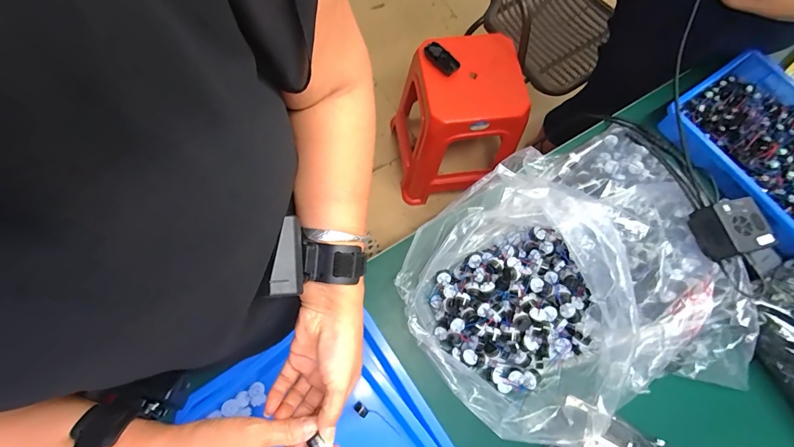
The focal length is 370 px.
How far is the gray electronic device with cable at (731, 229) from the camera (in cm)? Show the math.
Opposite edges: (696, 241), (764, 217)
True size ≈ 10.5 cm
Size in pixels = sqrt((764 - 696)^2 + (241 - 217)^2) = 72 px
Depth = focal length * true size / size in pixels = 370 * 10.5 / 72 = 54.0 cm
